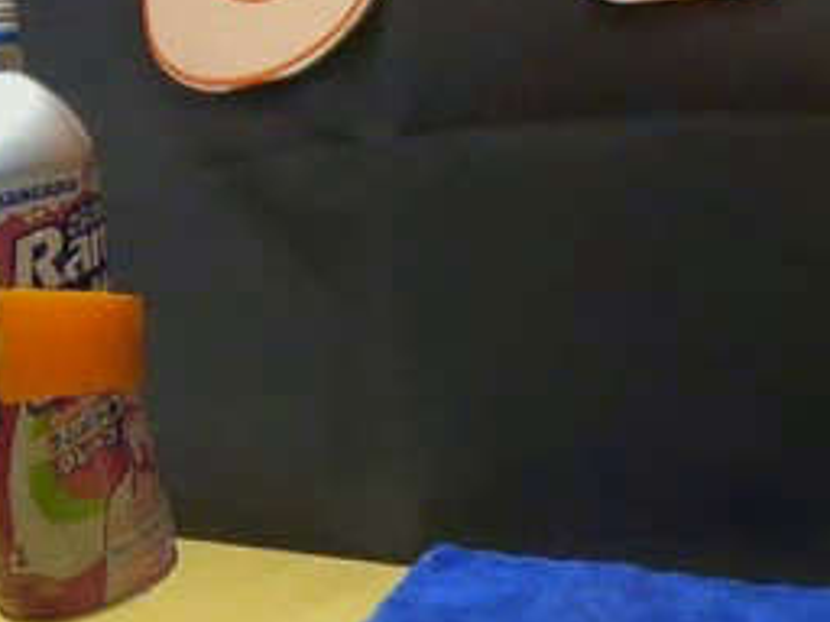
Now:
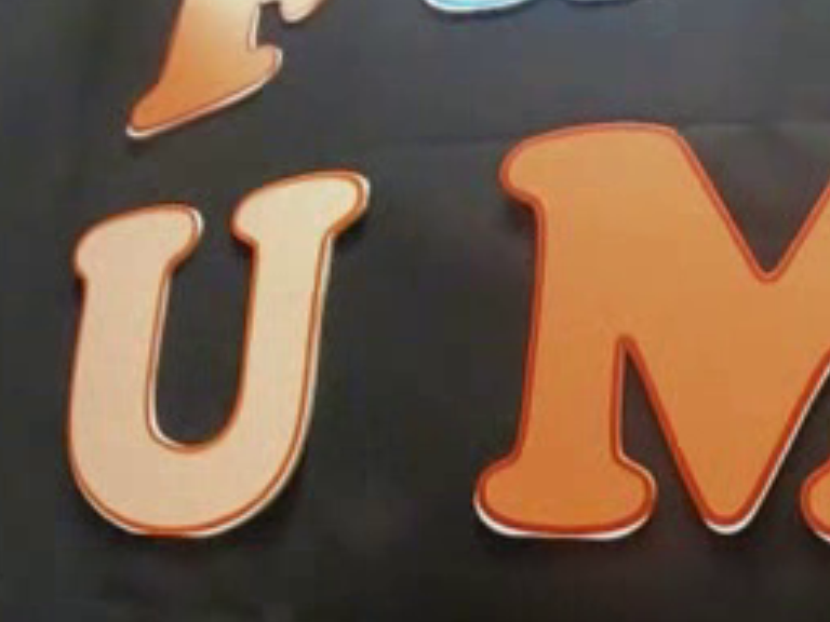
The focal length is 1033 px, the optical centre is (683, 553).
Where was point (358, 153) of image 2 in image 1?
out of view
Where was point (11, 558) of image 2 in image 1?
[95, 155]
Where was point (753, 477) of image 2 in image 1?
out of view
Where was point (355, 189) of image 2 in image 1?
out of view
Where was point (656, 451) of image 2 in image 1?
out of view
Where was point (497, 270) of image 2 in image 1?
out of view
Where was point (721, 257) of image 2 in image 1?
out of view
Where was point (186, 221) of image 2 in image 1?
out of view
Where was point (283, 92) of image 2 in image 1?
out of view
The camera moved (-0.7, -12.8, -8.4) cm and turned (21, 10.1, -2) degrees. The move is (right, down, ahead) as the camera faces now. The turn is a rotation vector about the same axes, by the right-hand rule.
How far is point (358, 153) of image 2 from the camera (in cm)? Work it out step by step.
In image 1: out of view, so can't triangulate
Depth by eye ≈ 73.4 cm
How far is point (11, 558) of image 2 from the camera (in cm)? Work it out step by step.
In image 1: (95, 155)
Lens distortion: too large to triangulate
Depth by eye ≈ 75.0 cm
